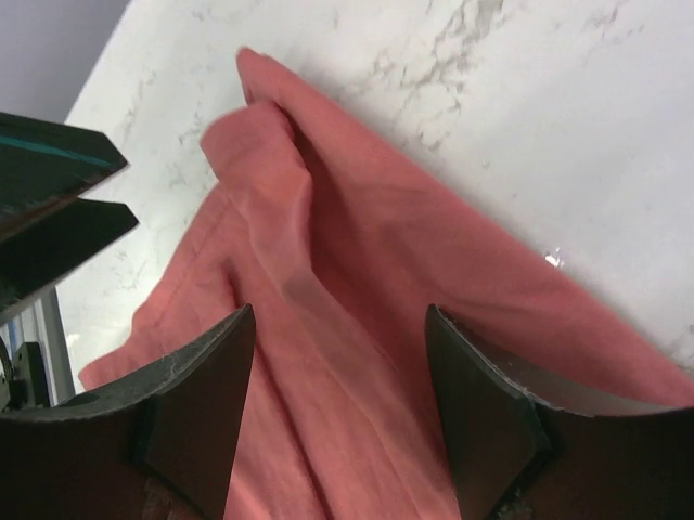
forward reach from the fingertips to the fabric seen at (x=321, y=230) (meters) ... 0.042
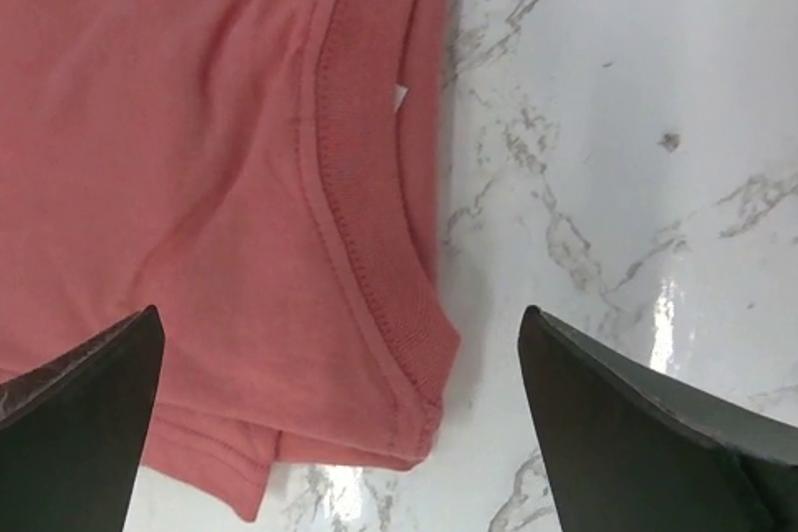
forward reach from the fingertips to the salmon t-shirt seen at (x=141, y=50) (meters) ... 0.102
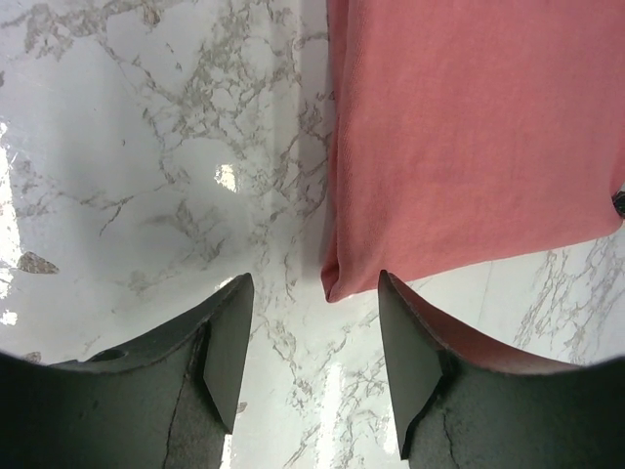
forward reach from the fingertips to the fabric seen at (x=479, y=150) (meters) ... 0.071
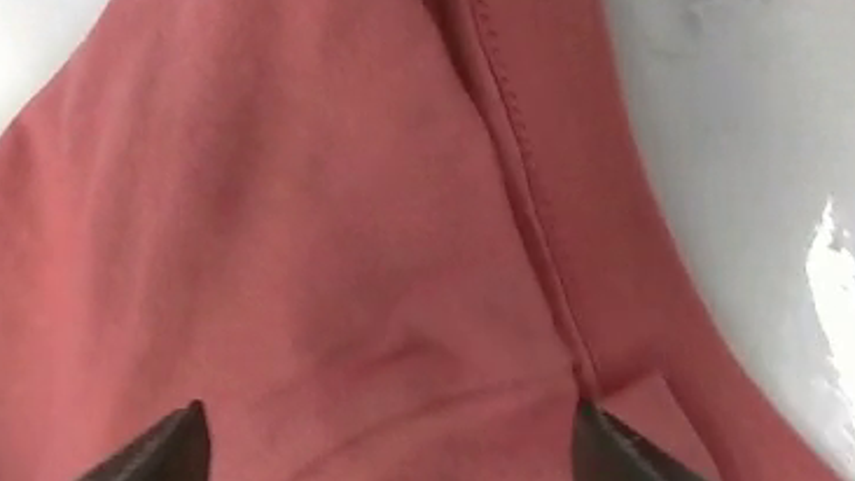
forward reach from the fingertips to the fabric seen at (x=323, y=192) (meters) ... 0.044
